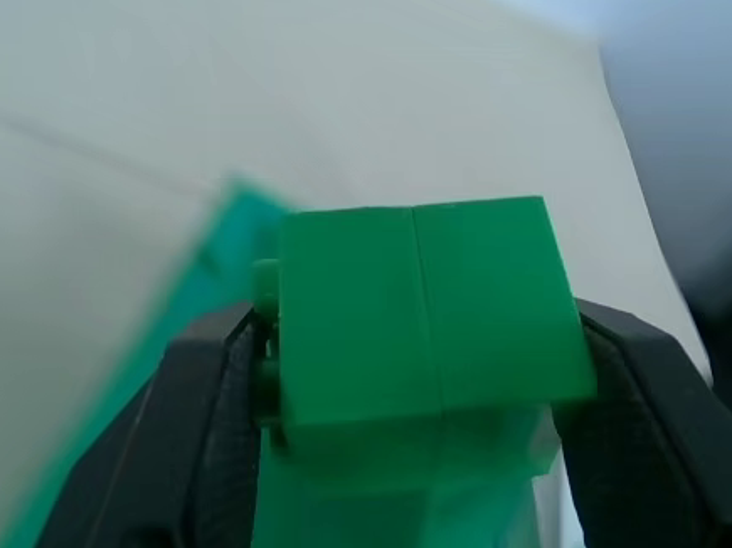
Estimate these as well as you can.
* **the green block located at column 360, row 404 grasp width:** 1.9 cm
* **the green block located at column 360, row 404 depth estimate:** 8.1 cm
